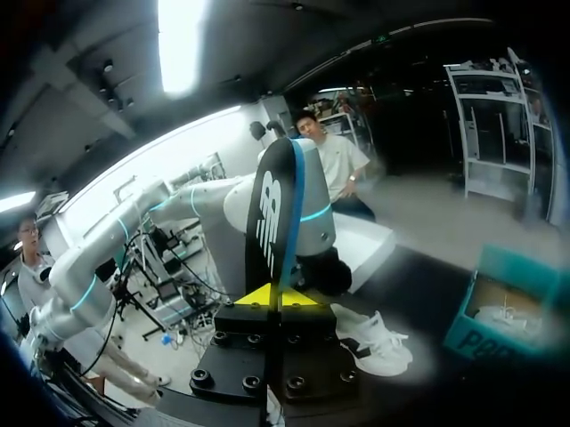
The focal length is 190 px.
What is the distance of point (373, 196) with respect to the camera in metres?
2.84

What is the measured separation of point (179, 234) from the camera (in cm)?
373.6

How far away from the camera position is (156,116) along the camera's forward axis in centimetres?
349.5

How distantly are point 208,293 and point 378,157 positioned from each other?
146.25 inches

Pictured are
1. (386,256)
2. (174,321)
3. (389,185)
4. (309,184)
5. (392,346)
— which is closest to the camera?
(309,184)

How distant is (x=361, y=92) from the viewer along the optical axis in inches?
104.69

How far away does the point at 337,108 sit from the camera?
3.04 m

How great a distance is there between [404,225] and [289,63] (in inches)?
162.33

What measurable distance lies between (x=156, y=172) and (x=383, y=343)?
16.530ft

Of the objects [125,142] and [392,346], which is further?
[125,142]

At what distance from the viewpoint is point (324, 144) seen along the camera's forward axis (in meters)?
1.47

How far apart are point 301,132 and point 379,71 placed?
3643 millimetres

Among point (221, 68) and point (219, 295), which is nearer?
point (219, 295)

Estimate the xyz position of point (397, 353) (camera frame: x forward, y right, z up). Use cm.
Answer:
(28.9, 28.3, -33.0)

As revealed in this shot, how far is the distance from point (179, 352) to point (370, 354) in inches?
73.05

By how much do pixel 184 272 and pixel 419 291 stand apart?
2533 mm

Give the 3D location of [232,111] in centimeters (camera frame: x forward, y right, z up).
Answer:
(432.3, -121.8, 274.7)

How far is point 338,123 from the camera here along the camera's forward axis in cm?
328.0

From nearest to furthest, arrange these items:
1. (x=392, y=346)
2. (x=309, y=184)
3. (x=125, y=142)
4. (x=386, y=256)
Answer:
(x=309, y=184) < (x=392, y=346) < (x=386, y=256) < (x=125, y=142)

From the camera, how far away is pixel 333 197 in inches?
61.49

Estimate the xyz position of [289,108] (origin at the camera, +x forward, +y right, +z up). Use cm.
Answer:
(491.4, 29.1, 314.9)

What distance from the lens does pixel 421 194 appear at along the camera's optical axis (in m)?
2.27
